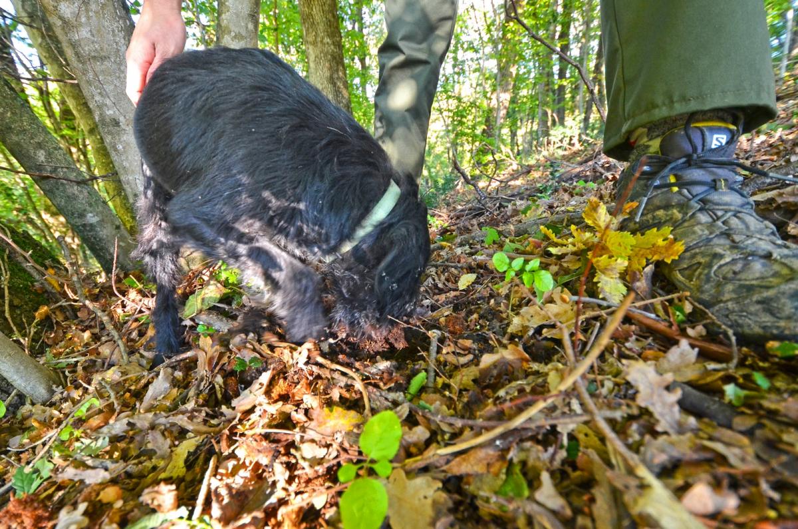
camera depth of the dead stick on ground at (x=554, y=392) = 414 mm
